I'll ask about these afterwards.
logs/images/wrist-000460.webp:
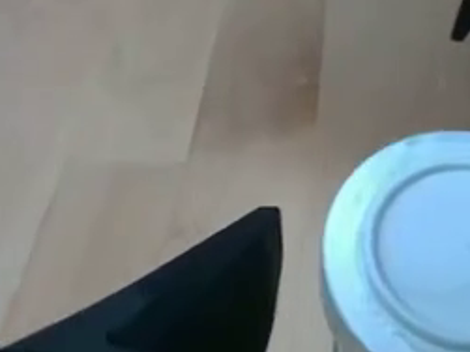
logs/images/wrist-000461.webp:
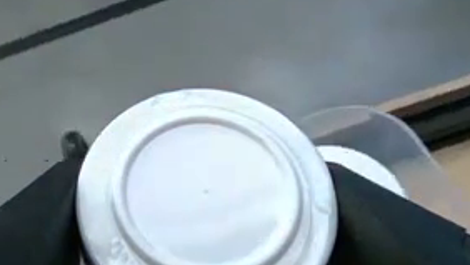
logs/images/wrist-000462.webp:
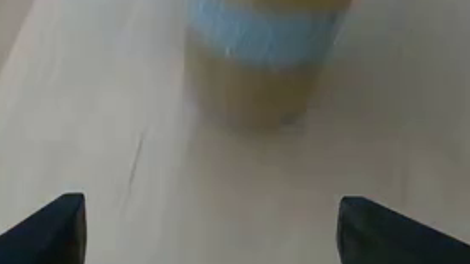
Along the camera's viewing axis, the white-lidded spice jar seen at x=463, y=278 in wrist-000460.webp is 3 in out.
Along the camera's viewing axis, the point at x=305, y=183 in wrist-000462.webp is 9 in out.
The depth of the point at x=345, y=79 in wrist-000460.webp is 10 in.
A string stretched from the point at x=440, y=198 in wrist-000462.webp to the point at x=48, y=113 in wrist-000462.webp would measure 7 in.
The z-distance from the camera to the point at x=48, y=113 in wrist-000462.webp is 9 in.
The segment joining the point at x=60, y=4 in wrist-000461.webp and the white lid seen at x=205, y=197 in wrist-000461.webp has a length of 74 in.
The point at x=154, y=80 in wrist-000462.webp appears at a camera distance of 10 in.
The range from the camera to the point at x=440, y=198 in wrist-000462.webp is 10 in.
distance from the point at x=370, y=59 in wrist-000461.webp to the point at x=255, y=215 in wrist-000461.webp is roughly 58 in
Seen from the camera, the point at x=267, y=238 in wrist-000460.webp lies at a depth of 4 in.
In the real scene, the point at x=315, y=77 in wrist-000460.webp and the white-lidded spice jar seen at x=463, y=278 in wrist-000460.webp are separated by 7 in, point to point.
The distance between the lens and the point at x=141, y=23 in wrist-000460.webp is 11 in.
